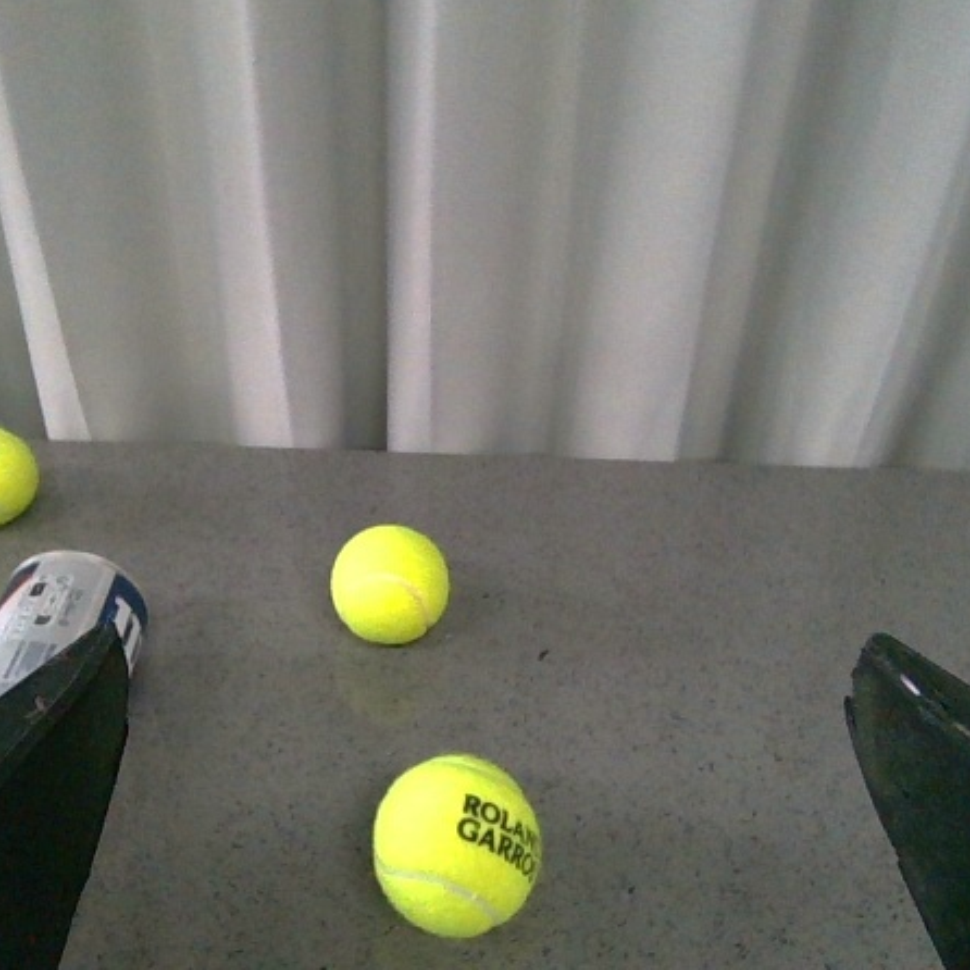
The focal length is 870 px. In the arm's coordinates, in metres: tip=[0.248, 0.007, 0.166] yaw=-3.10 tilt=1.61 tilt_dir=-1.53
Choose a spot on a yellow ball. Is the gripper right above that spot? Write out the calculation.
Yellow ball: at (457, 840)
Spot straight below the gripper: below the picture
Offset right in the picture ≈ 0.006 m
Offset up in the picture ≈ 0.138 m
Picture right, in the arm's axes = (cos(yaw), sin(yaw)) = (cos(-3.10), sin(-3.10)) = (-0.999, -0.042)
Picture up, in the arm's axes = (-sin(yaw), cos(yaw)) = (0.042, -0.999)
Move = offset right × picture right + offset up × picture up = 0.006 × (-0.999, -0.042) + 0.138 × (0.042, -0.999) = (0.000, -0.138) m
Target = tip + move = (0.248, 0.007) + (0.000, -0.138) = (0.248, -0.131) m
Length of the move = √(0.000² + (-0.138)²) = 0.138 m
Lined up (within 0.02 m)? 0.138 ≥ 0.02, so no
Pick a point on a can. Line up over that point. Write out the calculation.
Can: at (61, 594)
Spot straight below the gripper: below the picture
Offset right in the picture ≈ -0.180 m
Offset up in the picture ≈ 0.263 m
Picture right, in the arm's axes = (cos(yaw), sin(yaw)) = (cos(-3.10), sin(-3.10)) = (-0.999, -0.042)
Picture up, in the arm's axes = (-sin(yaw), cos(yaw)) = (0.042, -0.999)
Move = offset right × picture right + offset up × picture up = -0.180 × (-0.999, -0.042) + 0.263 × (0.042, -0.999) = (0.191, -0.255) m
Target = tip + move = (0.248, 0.007) + (0.191, -0.255) = (0.439, -0.248) m
Length of the move = √(0.191² + (-0.255)²) = 0.319 m
Already lined up (within 0.02 m)? 0.319 ≥ 0.02, so no
